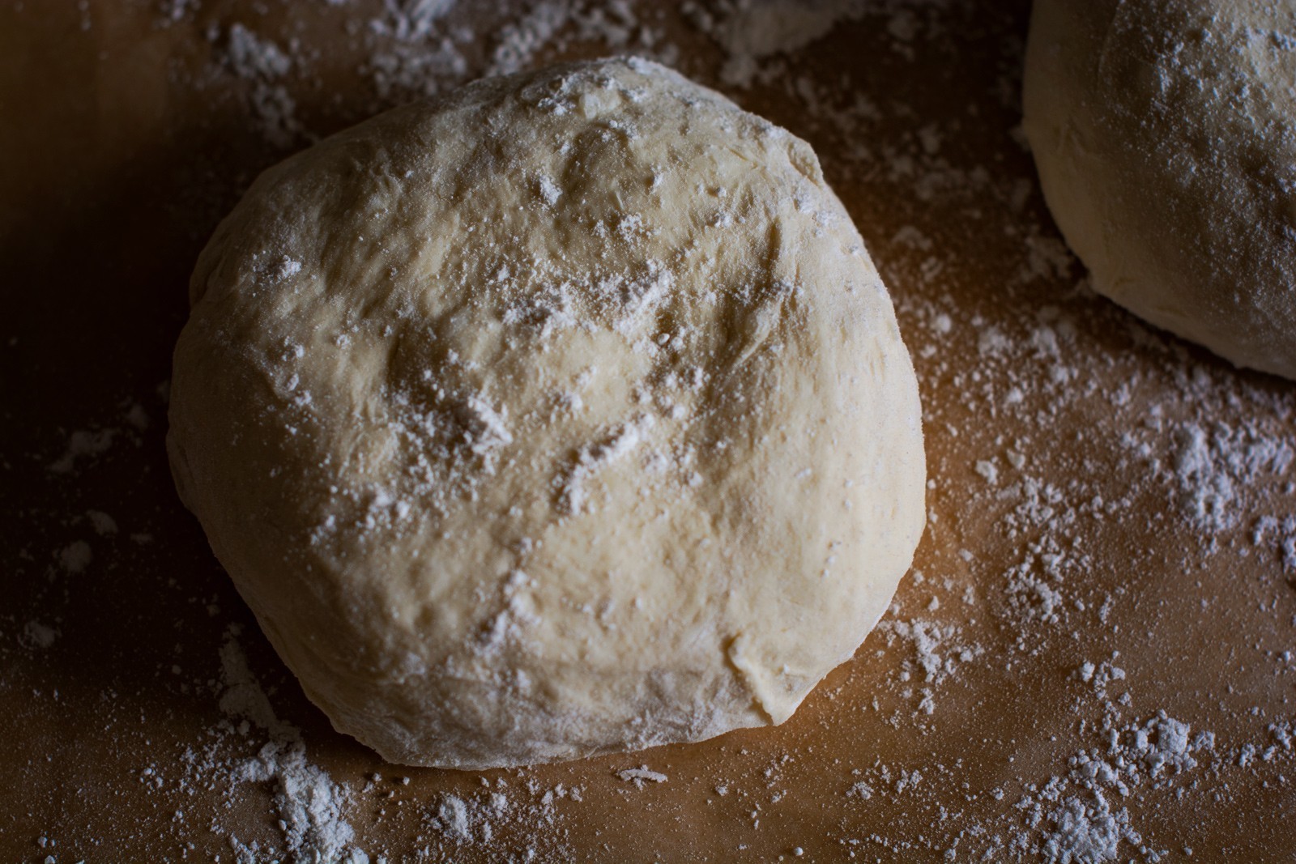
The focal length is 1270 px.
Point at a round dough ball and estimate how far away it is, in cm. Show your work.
Location: (551, 417)
Edge pixels: (178, 371), (919, 469)
Apparent span = √((919 - 178)² + (469 - 371)²) = 747 px
True span ≈ 17.5 cm
Distance from the camera = focal length · true span / apparent span = 1270 · 17.5 / 747 = 29.8 cm
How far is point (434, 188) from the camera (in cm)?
30.8
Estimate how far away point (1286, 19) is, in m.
0.34
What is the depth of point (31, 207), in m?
0.38
